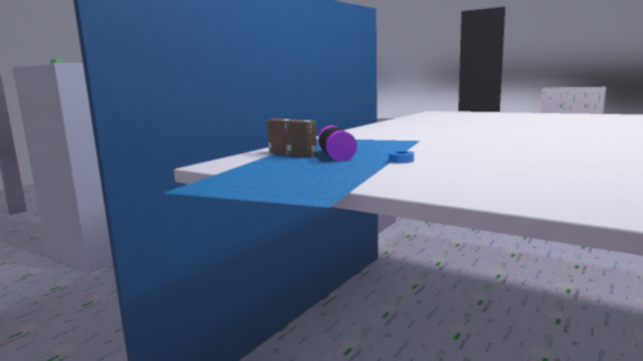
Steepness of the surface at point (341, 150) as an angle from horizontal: 90°
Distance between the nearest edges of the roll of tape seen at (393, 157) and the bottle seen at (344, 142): 2.8 inches
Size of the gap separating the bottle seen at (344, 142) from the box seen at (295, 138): 0.3 inches
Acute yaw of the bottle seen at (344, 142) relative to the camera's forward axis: 10°
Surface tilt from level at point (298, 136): 90°
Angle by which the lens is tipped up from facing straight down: 77°
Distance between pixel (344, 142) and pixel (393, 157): 4.5 inches
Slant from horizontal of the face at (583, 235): 90°
